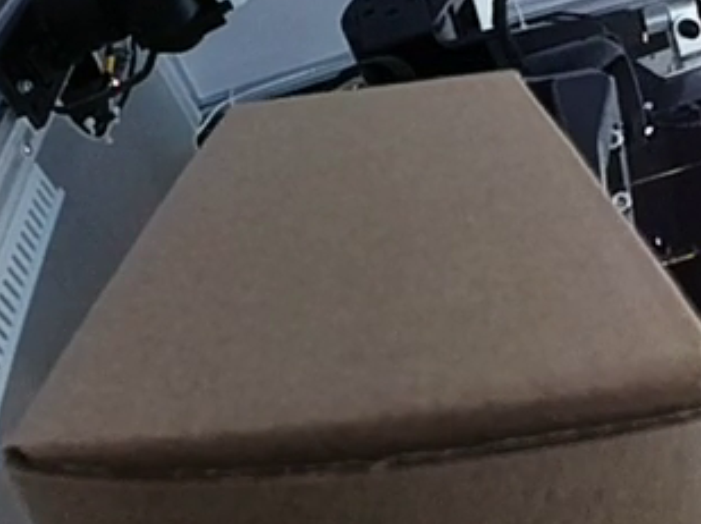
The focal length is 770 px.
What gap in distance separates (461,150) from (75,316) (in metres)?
0.479

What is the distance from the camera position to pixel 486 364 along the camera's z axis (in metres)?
0.061

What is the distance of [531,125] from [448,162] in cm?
1.8

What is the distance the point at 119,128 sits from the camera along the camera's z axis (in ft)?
2.202

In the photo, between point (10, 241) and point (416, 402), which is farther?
point (10, 241)

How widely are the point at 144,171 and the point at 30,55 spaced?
18.9 cm

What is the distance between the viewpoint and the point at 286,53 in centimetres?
83.7

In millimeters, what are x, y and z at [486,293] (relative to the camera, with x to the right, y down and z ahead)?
(13, 3, 71)

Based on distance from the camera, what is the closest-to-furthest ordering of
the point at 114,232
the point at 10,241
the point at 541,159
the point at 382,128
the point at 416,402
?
1. the point at 416,402
2. the point at 541,159
3. the point at 382,128
4. the point at 10,241
5. the point at 114,232

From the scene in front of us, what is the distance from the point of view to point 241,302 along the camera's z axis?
0.255ft

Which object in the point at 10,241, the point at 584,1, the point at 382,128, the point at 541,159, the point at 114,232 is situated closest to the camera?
the point at 541,159

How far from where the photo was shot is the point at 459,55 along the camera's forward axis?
36.4 cm

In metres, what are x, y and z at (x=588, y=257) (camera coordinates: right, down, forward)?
(0.023, 0.000, 0.073)

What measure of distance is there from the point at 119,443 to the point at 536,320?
37 mm

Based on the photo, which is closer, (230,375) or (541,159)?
(230,375)

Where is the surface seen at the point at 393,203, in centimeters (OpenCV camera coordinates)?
(0.5, -0.7, 9.4)

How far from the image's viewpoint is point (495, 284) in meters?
0.072

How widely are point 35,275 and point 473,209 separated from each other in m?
0.468

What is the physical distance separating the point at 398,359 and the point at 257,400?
1.2 centimetres

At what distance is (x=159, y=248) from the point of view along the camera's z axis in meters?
0.094

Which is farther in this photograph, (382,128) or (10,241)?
(10,241)

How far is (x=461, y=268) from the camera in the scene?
0.076 m

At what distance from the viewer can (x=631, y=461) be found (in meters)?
0.057
